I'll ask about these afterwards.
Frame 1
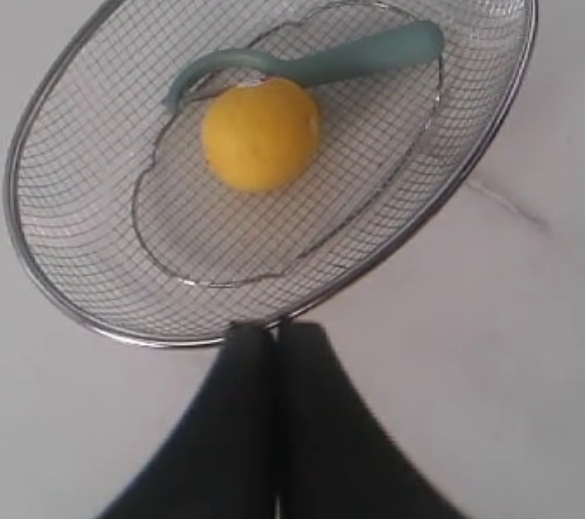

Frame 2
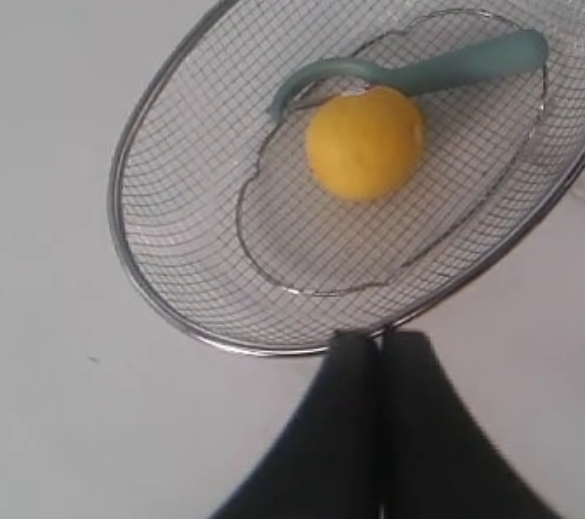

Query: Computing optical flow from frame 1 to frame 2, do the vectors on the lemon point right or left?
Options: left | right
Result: right
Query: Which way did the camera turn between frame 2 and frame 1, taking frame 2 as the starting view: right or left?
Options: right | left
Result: right
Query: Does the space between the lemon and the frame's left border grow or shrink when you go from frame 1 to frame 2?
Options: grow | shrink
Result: grow
